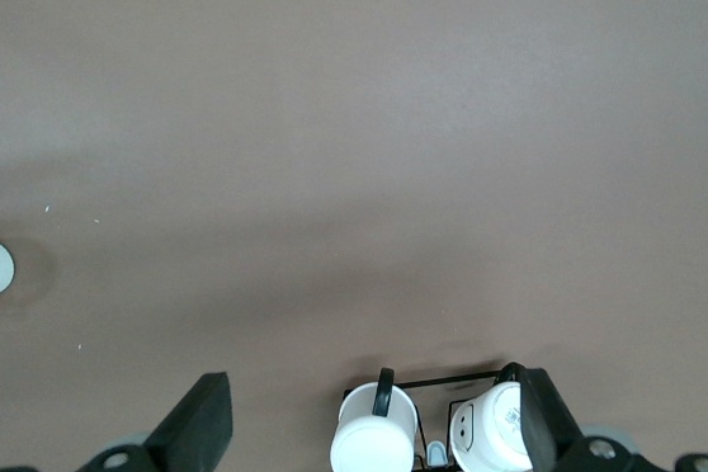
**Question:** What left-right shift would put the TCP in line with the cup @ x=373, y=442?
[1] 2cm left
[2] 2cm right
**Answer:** 1

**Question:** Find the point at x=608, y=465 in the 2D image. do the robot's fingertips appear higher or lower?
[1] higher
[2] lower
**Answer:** 1

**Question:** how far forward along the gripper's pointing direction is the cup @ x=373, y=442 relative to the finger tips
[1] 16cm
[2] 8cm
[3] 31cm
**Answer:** 3

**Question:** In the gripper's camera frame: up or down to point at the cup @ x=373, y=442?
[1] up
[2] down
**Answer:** 2

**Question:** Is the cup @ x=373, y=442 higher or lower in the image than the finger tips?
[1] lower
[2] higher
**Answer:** 1

